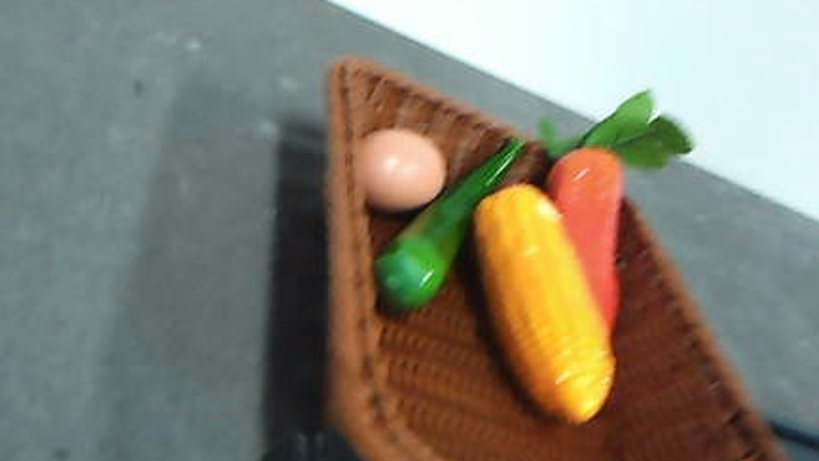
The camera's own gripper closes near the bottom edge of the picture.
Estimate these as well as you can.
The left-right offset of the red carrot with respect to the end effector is six inches to the right.
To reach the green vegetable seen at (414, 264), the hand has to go right.
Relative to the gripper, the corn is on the right.
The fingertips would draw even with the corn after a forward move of nine inches.
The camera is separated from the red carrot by eighteen inches.
